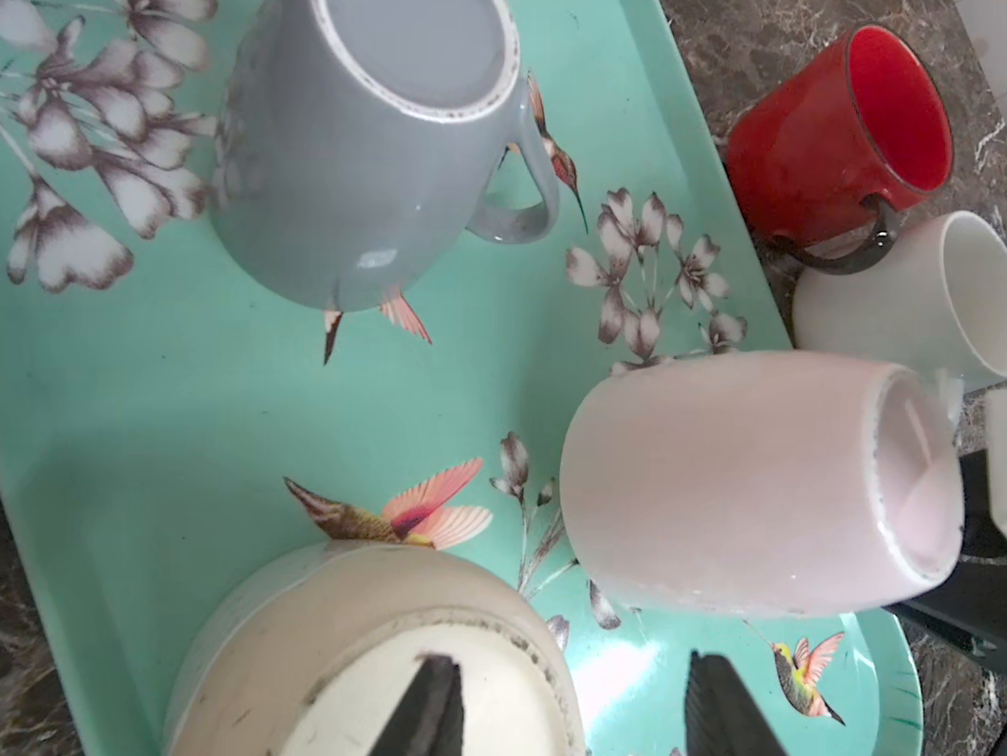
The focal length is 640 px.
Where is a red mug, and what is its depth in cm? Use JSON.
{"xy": [839, 148], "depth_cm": 30.4}
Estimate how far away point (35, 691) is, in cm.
16.7
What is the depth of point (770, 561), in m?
0.169
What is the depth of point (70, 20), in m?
0.205
